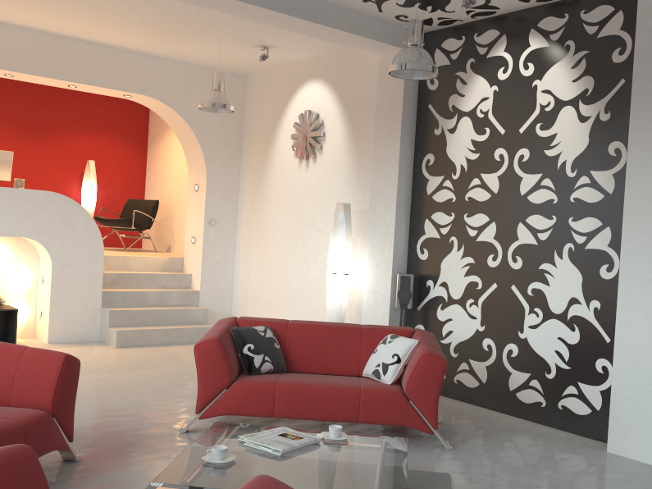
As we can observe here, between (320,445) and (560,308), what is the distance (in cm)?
271

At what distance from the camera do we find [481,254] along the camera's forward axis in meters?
6.51

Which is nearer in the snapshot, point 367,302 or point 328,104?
point 367,302

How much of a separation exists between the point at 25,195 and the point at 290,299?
3.21 metres

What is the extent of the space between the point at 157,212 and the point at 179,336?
2.92m

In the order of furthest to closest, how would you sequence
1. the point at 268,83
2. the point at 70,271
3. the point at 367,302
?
the point at 268,83 → the point at 70,271 → the point at 367,302

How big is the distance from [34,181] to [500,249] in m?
7.68

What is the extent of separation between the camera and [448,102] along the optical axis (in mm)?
6899

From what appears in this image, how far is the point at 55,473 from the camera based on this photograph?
4197mm

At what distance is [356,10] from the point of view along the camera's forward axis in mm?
6609

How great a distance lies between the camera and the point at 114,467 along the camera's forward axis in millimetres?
4360

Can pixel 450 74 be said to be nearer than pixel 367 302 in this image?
Yes

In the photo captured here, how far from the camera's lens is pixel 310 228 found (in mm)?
8543

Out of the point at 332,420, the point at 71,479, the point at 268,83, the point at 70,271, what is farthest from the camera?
the point at 268,83

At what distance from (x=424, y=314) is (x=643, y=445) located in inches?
97.4

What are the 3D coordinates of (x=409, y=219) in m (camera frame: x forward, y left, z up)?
(7.24, -0.84, 0.25)

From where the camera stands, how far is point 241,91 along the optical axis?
978 cm

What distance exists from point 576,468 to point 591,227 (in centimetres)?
187

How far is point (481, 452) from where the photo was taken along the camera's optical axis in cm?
507

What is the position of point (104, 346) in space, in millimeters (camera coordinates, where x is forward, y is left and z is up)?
(8415, 2538, -1171)

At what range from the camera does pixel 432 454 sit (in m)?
4.95

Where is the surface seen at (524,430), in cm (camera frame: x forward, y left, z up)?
(574, -158, -148)
